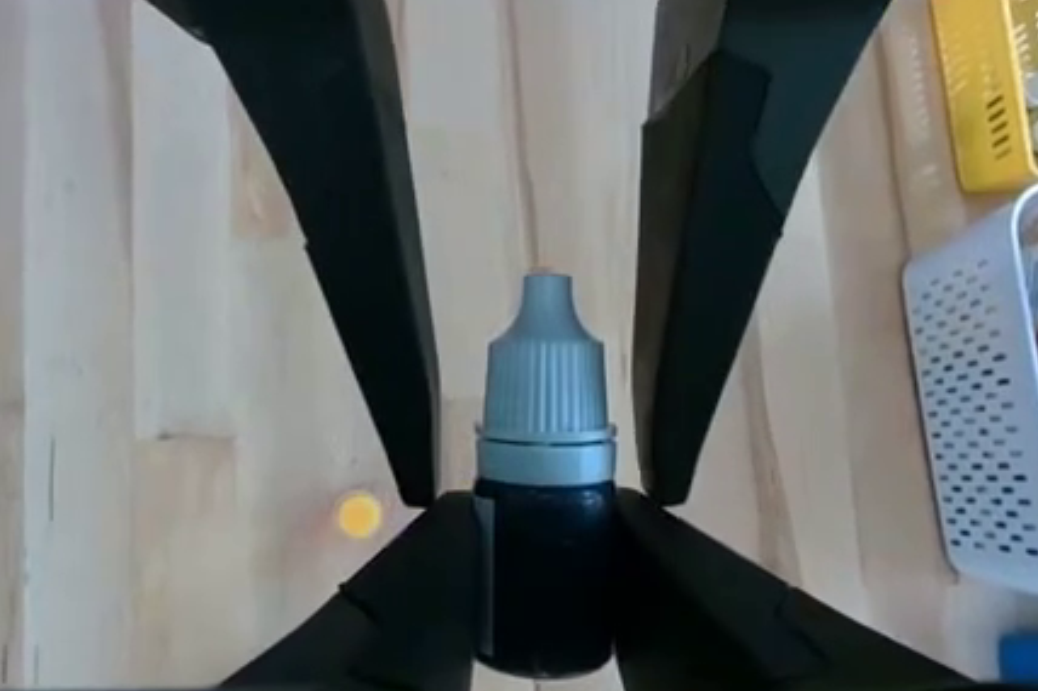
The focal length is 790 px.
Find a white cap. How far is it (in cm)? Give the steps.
Pixel: (546, 435)
Endpoints: (545, 275), (545, 483)
Span in the image = 483 - 275 = 208 px
Real span ≈ 2.6 cm
Depth = focal length × real span / span in the image = 790 × 2.6 / 208 = 9.9 cm
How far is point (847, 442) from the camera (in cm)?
41.0
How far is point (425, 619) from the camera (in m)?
0.069
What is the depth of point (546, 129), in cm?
40.1
